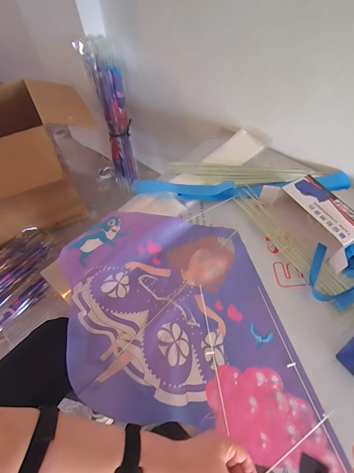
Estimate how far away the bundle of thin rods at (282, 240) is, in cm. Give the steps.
Edge pixels: (240, 188), (338, 297)
True size ≈ 38.8 cm
Size in the image = √((338 − 240)² + (297 − 188)²) = 147 px
Focal length ≈ 250 px
Depth = focal length × true size / size in the image = 250 × 38.8 / 147 = 66.0 cm
